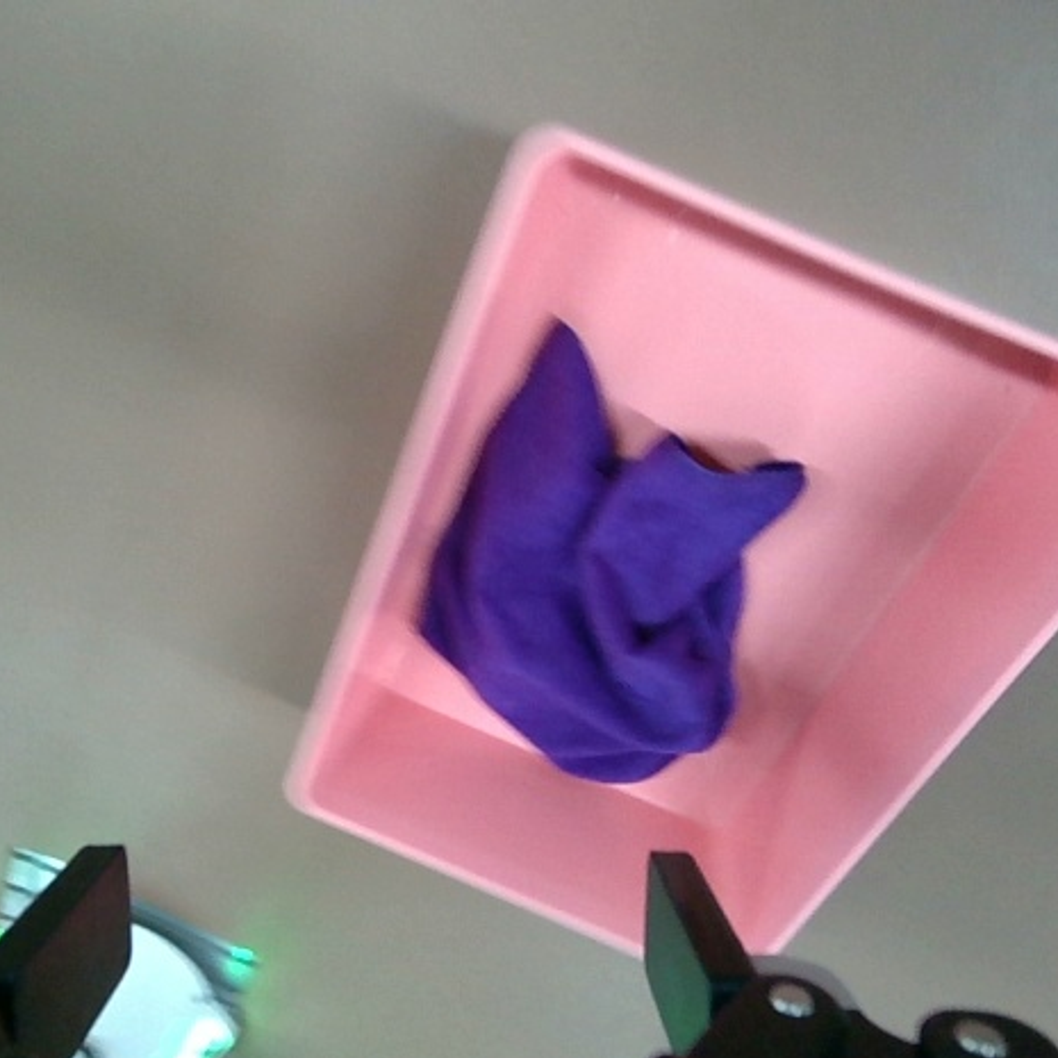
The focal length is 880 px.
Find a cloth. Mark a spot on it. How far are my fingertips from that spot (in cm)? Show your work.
Where the fingertips would meet: at (398, 870), depth ≈ 16.4 cm
Cloth: at (599, 592), depth ≈ 42.1 cm
Ahead = object depth - fingertip depth = 42.1 - 16.4 = 25.7 cm
Right of the fingertips ≈ 7.9 cm
Down from the fingertips ≈ -3.9 cm
Straight-line distance = sqrt(ahead^2 + right^2 + down^2) = sqrt(25.7^2 + 7.9^2 + (-3.9)^2) = 27.2 cm
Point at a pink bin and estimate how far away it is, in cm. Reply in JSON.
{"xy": [431, 456], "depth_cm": 34.1}
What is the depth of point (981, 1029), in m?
0.096
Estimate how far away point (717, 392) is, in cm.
40.9
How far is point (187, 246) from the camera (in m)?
0.423
